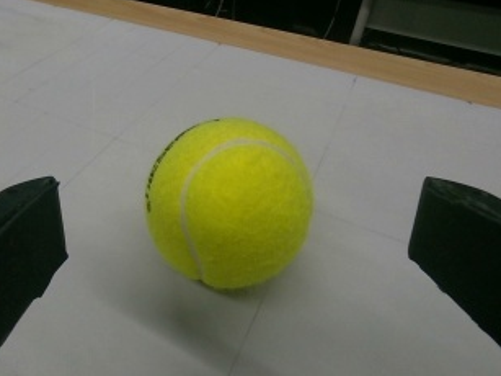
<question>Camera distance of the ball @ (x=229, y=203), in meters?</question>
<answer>0.111 m.</answer>
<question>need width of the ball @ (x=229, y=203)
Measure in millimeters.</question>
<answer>59 mm.</answer>
